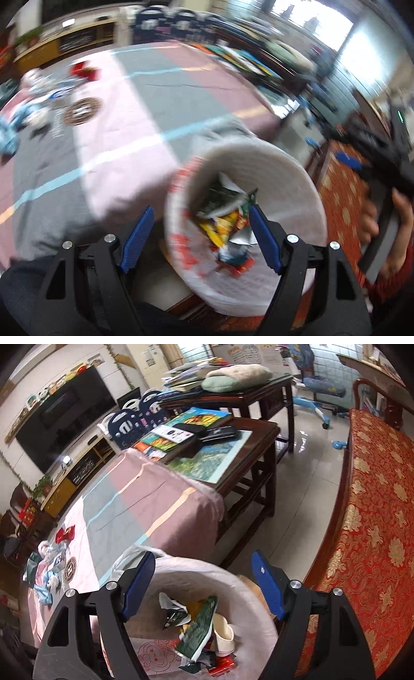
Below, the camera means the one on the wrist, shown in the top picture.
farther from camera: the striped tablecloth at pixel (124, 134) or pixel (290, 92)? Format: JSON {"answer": "pixel (290, 92)"}
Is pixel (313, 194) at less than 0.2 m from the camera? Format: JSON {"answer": false}
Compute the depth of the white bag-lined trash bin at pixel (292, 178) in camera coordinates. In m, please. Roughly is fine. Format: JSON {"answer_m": 0.28}
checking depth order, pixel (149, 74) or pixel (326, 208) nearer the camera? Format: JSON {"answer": "pixel (149, 74)"}
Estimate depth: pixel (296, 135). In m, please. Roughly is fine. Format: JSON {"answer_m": 1.24}
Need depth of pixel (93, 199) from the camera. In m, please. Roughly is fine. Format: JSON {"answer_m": 0.16}
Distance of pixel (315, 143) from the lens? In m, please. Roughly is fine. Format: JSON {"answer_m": 1.21}
